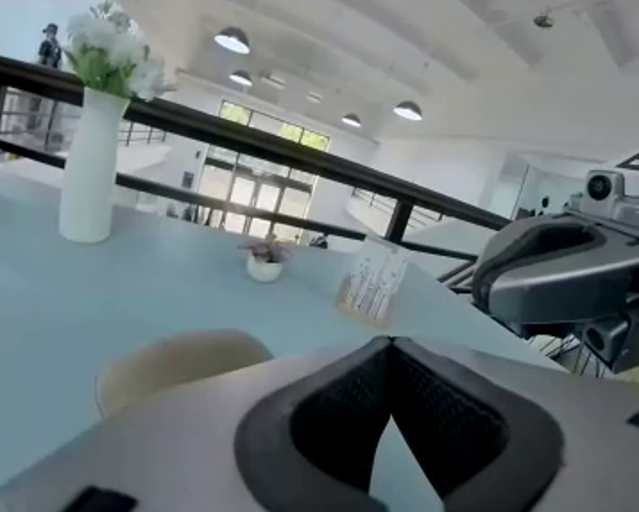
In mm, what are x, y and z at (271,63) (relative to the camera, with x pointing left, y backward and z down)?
(1357, -5484, -4410)

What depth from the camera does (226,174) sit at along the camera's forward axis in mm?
7292

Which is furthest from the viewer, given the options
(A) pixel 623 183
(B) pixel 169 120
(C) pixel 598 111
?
(C) pixel 598 111

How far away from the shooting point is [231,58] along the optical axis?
5329 millimetres

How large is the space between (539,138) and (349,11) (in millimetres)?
3734

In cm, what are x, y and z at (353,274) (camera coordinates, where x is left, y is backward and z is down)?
(-6.0, -49.1, 3.5)

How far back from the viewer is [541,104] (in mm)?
2890

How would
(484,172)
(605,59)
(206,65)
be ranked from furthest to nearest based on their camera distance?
(206,65) > (484,172) > (605,59)

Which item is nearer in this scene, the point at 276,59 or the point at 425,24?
the point at 425,24

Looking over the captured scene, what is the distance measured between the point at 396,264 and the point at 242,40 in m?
4.009

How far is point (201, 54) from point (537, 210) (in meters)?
8.295

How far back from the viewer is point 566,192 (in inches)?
146.61

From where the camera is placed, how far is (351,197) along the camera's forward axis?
23.832ft

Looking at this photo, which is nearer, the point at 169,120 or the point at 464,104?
the point at 169,120

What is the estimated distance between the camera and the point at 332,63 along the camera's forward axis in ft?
16.525

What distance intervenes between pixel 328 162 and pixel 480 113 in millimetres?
4990

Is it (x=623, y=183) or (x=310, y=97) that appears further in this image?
(x=310, y=97)

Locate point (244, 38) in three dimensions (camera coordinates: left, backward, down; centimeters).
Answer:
(118.7, -300.5, -284.4)

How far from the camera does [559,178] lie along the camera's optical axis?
3859 mm

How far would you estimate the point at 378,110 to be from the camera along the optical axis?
637.2 centimetres

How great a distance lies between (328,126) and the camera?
21.633ft

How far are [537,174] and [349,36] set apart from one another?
4765 mm

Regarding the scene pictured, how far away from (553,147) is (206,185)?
26.082 ft
